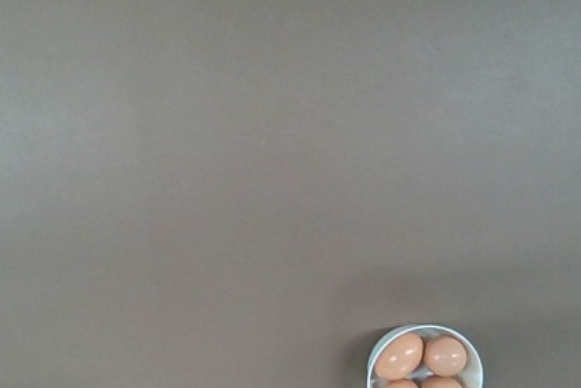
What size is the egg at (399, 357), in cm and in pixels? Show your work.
Physical size ≈ 5.6 cm
Edge pixels: (381, 376), (420, 337)
Apparent size = √((420 - 381)² + (376 - 337)²) = 55 px
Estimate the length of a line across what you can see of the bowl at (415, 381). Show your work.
Physical size ≈ 11.5 cm
Edge pixels: (367, 381), (482, 381)
Apparent size = 482 - 367 = 115 px
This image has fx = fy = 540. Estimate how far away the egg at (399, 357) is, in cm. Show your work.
Depth = focal length · physical size / apparent size = 540 · 5.6 / 55 = 55.0 cm
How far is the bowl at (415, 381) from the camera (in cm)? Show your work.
Depth = focal length · physical size / apparent size = 540 · 11.5 / 115 = 54.0 cm
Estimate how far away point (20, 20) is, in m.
0.519
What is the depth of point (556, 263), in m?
0.566
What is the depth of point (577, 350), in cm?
58.1
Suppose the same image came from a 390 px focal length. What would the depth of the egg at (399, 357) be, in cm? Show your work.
Depth = focal length · physical size / apparent size = 390 · 5.6 / 55 = 39.7 cm
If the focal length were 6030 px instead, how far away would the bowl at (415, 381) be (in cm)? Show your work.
Depth = focal length · physical size / apparent size = 6030 · 11.5 / 115 = 603.0 cm
